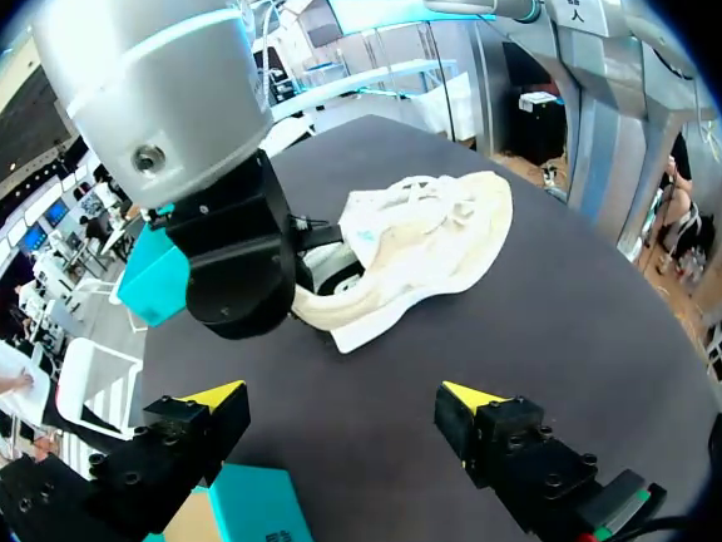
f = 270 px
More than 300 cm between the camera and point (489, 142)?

no

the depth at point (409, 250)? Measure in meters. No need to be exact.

0.24

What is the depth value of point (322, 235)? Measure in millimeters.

208

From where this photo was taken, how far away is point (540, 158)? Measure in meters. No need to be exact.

1.71

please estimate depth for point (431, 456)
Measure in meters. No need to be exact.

0.23

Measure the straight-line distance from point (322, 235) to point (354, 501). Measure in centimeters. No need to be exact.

29

